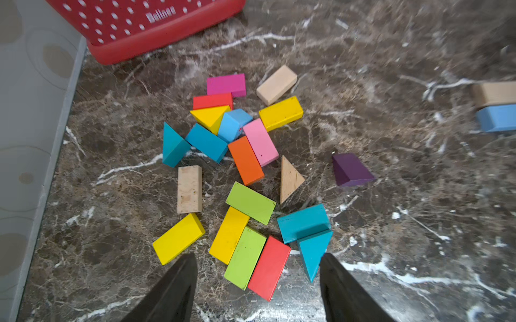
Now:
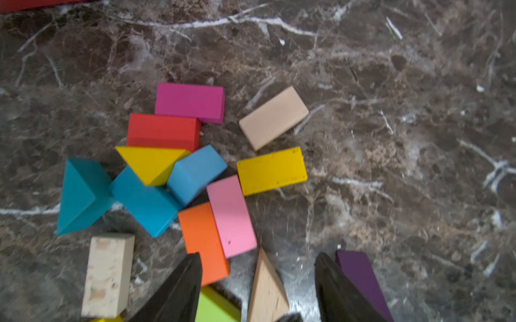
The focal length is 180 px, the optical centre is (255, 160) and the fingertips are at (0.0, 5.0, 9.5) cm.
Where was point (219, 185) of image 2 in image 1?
[250, 125]
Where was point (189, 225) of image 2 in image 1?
[235, 151]
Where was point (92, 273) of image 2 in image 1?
[181, 187]
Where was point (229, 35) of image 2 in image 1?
[243, 48]
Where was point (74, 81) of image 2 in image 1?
[156, 90]
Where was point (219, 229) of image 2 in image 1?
[254, 149]
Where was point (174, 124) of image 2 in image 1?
[219, 97]
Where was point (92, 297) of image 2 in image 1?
[182, 201]
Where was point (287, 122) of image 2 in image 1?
[285, 83]
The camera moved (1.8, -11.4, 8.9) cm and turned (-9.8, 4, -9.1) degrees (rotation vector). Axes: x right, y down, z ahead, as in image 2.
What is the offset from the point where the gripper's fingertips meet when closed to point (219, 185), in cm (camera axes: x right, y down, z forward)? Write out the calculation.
Same point in image 1: (250, 125)
Lens distortion: small
Without the rotation = (250, 125) rotated by (9.8, -4, 9.1) degrees = (245, 90)
Parallax in y = 90 - 185 = -95 px
Pixels from centre = 90 - 160 = -70 px
Depth = (focal length × move down - pixels from centre × move ahead) / parallax = (180 × (-11.4) - (-70) × 8.9) / (-95) = (-2052 - (-623)) / (-95) = -1429 / (-95) = 15.0 cm
Right of the camera ≈ -3.1 cm
Down from the camera ≈ 1.9 cm
From the fingertips = (right, down, depth) - fingertips = (-3.1, 1.9, 15.0) - (0.0, 5.0, 9.5) = (-3.1, -3.1, 5.5) cm
Would closing now pinch that exact spot? no
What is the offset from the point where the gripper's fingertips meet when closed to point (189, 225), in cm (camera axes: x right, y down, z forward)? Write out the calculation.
Same point in image 1: (235, 151)
Lens distortion: small
Without the rotation = (235, 151) rotated by (9.8, -4, 9.1) degrees = (226, 115)
Parallax in y = 115 - 225 = -110 px
Pixels from centre = 115 - 160 = -45 px
Depth = (focal length × move down - pixels from centre × move ahead) / parallax = (180 × (-11.4) - (-45) × 8.9) / (-110) = (-2052 - (-400.5)) / (-110) = -1651.5 / (-110) = 15.0 cm
Right of the camera ≈ -5.5 cm
Down from the camera ≈ 5.1 cm
From the fingertips = (right, down, depth) - fingertips = (-5.5, 5.1, 15.0) - (0.0, 5.0, 9.5) = (-5.5, 0.1, 5.5) cm
Would closing now pinch that exact spot? no
